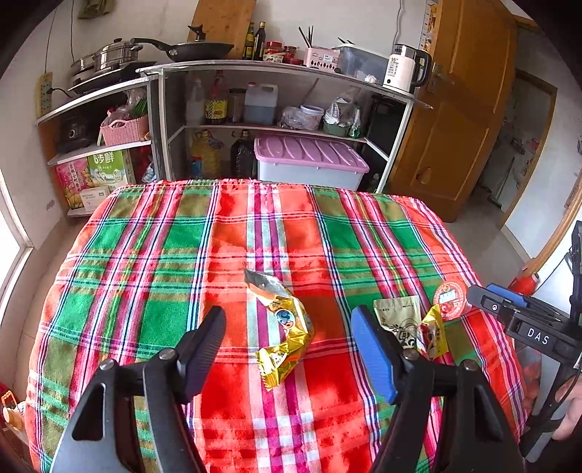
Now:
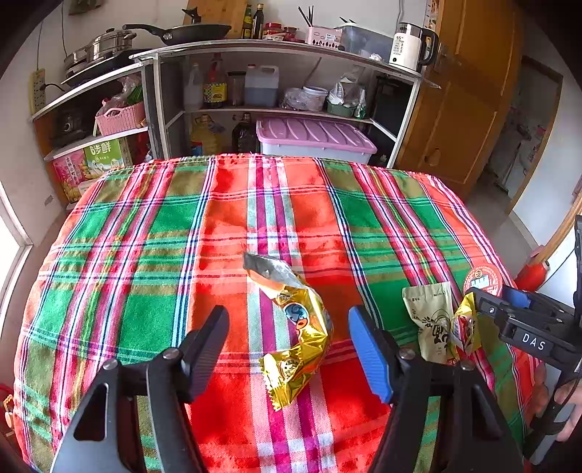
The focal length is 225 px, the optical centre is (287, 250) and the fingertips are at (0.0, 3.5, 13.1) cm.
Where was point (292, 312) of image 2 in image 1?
[281, 316]
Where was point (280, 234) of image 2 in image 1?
[274, 254]
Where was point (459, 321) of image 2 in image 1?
[422, 328]
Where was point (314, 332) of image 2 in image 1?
[297, 331]
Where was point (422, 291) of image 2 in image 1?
[391, 303]
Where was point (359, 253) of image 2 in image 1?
[339, 270]
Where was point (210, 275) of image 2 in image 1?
[217, 286]
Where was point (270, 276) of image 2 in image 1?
[265, 288]
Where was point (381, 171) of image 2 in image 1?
[366, 197]
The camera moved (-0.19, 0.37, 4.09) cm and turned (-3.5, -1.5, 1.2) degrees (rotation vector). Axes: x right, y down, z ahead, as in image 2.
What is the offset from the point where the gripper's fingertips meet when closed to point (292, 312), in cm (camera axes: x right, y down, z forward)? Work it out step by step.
Match in image 1: (281, 316)
Lens distortion: too large to triangulate
Depth by eye ~ 13.0 cm
Right of the camera = (x - centre x) * depth / focal length = (292 - 287) * 13.0 / 225 = 0.3 cm
Down from the camera = (y - centre y) * depth / focal length = (312 - 250) * 13.0 / 225 = 3.6 cm
Offset = (right, down, depth) - fingertips = (0.3, 3.6, 13.0) - (0.0, 3.5, 13.1) = (0.3, 0.1, -0.1) cm
Would the fingertips close on that exact spot? yes
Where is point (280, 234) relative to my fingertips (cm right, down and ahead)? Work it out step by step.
Match in image 1: (274, 254)
Lens distortion: small
Corrected for the turn = (274, 254) rotated by (3.5, 1.5, -1.2) degrees = (280, 240)
Parallax in y = 240 - 234 = 6 px, too small to triangulate
Depth by eye ~ 18.9 cm
Right of the camera = (x - centre x) * depth / focal length = (280 - 287) * 18.9 / 225 = -0.6 cm
Down from the camera = (y - centre y) * depth / focal length = (234 - 250) * 18.9 / 225 = -1.3 cm
Offset = (right, down, depth) - fingertips = (-0.6, -1.3, 18.9) - (0.0, 3.5, 13.1) = (-0.6, -4.8, 5.8) cm
Would the fingertips close on that exact spot? no
